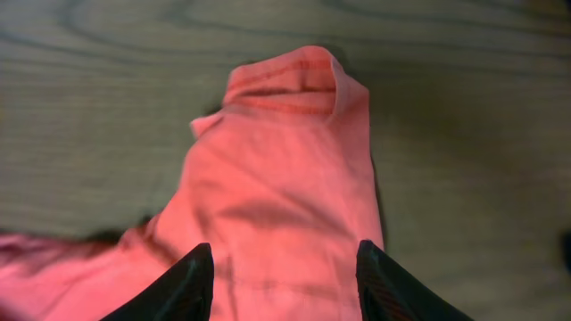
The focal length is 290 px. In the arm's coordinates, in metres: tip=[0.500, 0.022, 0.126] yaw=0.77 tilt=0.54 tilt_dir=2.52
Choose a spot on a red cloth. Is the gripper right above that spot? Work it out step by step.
Red cloth: pixel (274, 200)
Where the gripper would land: (301, 221)
Error right in the image ≈ -0.021 m
Error up in the image ≈ 0.017 m
Image right, in the arm's axes = (cos(yaw), sin(yaw)) = (cos(0.77), sin(0.77)) = (0.718, 0.696)
Image up, in the arm's axes = (-sin(yaw), cos(yaw)) = (-0.696, 0.718)
Move = error right × image right + error up × image up = -0.021 × (0.718, 0.696) + 0.017 × (-0.696, 0.718) = (-0.027, -0.002) m
New position = tip + move = (0.500, 0.022) + (-0.027, -0.002) = (0.473, 0.020) m
Length of the move = √((-0.027)² + (-0.002)²) = 0.027 m
Lined up (within 0.02 m)? 0.027 ≥ 0.02, so no
